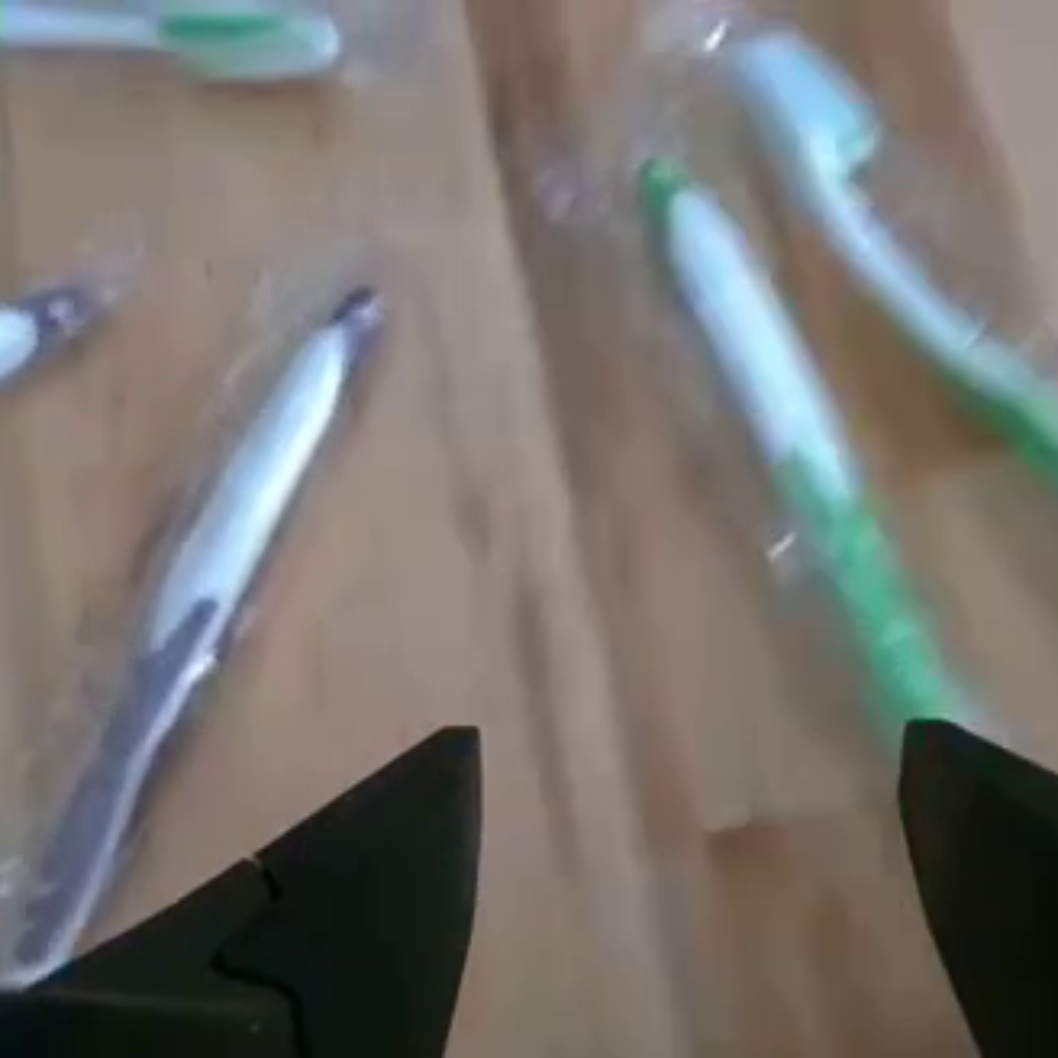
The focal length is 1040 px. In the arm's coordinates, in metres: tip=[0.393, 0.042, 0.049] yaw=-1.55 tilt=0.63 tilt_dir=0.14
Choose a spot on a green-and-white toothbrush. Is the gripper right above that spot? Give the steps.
Green-and-white toothbrush: pixel (801, 453)
Spot straight below the gripper: (709, 789)
Gap right in the picture ~ 0.016 m
Gap up in the picture ~ 0.054 m
Picture right, in the arm's axes = (cos(yaw), sin(yaw)) = (cos(-1.55), sin(-1.55)) = (0.021, -1.000)
Picture up, in the arm's axes = (-sin(yaw), cos(yaw)) = (1.000, 0.021)
Move = gap right * picture right + gap up * picture up = 0.016 * (0.021, -1.000) + 0.054 * (1.000, 0.021) = (0.054, -0.015) m
New position = tip + move = (0.393, 0.042) + (0.054, -0.015) = (0.447, 0.027) m
Length of the move = sqrt(0.054**2 + (-0.015)**2) = 0.056 m
Lined up (within 0.02 m)? 0.056 >= 0.02, so no
